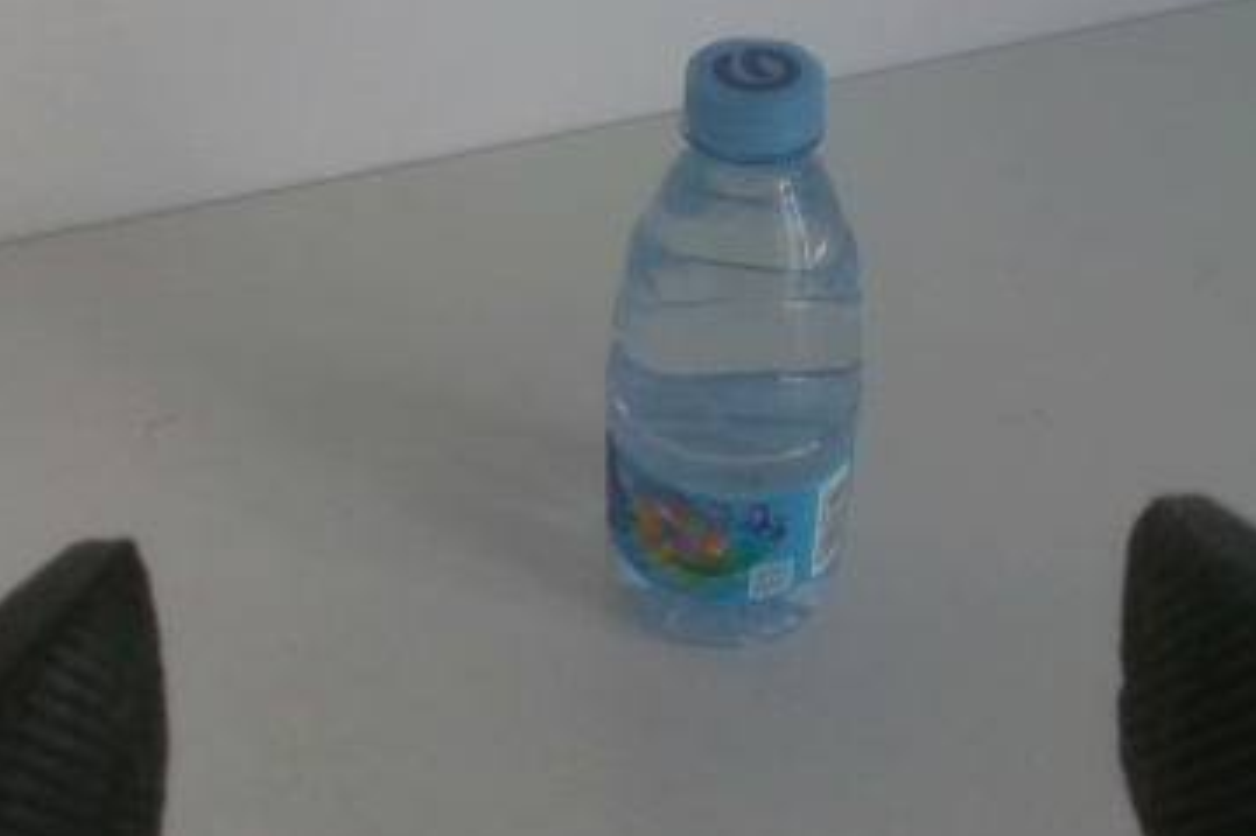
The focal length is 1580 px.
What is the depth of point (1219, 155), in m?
0.611
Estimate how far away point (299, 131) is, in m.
0.586
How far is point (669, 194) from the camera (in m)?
0.351
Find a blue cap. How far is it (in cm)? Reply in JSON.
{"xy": [750, 75], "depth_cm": 33.7}
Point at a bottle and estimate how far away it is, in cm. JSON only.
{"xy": [732, 372], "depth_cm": 35.4}
